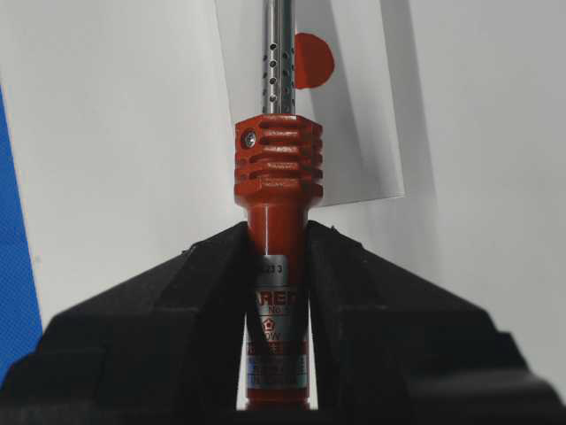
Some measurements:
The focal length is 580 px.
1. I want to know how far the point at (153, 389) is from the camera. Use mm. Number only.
67
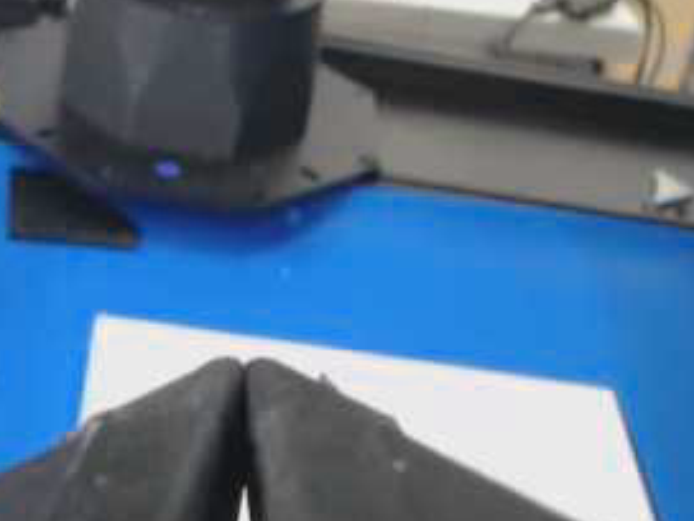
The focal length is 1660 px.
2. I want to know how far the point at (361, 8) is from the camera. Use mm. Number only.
1144
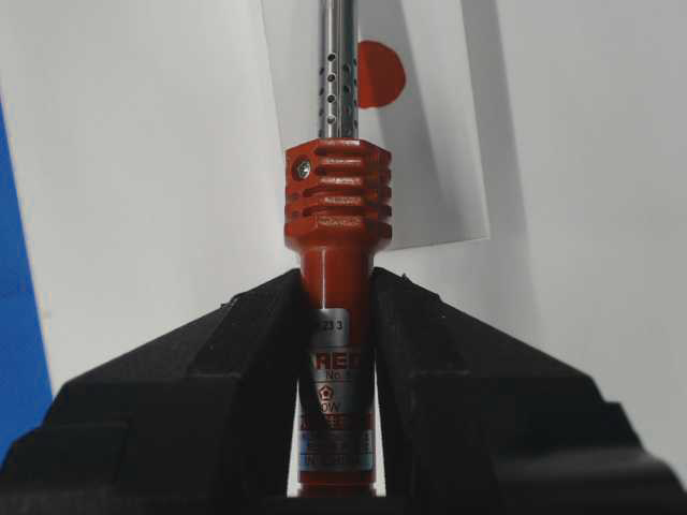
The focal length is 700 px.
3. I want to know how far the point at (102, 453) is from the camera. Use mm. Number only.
69
